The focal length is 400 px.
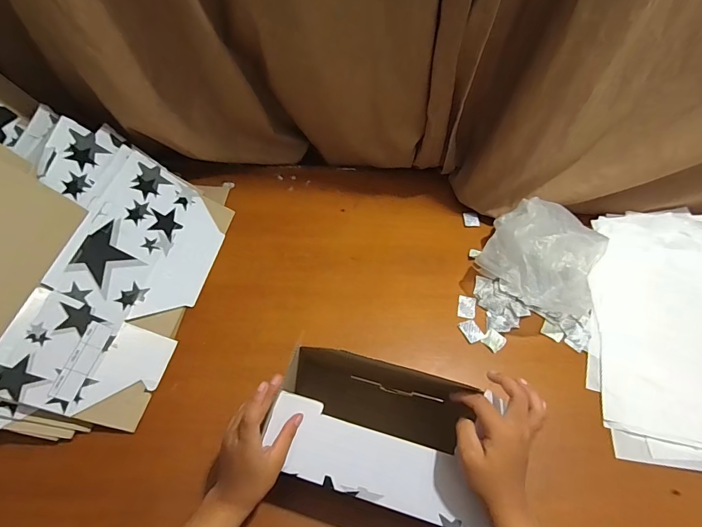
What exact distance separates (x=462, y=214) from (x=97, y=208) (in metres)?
0.639

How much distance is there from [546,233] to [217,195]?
1.983 ft

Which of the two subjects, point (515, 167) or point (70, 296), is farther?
point (515, 167)

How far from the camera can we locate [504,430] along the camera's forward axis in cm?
39.3

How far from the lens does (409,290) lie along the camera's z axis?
70.6 cm

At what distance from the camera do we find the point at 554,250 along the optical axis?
608mm

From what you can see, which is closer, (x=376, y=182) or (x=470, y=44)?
(x=470, y=44)

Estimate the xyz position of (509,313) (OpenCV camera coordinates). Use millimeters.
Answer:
(265, 84, 663)

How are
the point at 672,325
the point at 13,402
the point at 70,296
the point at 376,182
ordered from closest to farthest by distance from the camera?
the point at 13,402
the point at 70,296
the point at 672,325
the point at 376,182

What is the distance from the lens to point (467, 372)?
2.042ft

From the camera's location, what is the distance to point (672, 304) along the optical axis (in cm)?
65.2

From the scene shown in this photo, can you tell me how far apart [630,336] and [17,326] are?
89.4 cm

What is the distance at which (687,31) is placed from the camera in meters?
0.524

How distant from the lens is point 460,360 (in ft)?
2.077

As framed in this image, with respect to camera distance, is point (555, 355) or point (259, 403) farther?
point (555, 355)

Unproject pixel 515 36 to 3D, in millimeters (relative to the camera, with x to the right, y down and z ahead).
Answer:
(239, -329, 583)

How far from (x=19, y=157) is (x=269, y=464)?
22.25 inches

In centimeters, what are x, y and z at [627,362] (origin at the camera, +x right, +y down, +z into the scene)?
(43.6, 15.7, 62.3)

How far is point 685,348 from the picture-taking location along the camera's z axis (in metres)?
0.620

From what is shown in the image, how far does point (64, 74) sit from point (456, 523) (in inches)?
32.90

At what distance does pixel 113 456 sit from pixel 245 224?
0.423 meters

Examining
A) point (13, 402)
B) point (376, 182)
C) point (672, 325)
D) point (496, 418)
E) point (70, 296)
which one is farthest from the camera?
point (376, 182)

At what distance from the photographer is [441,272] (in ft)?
2.373
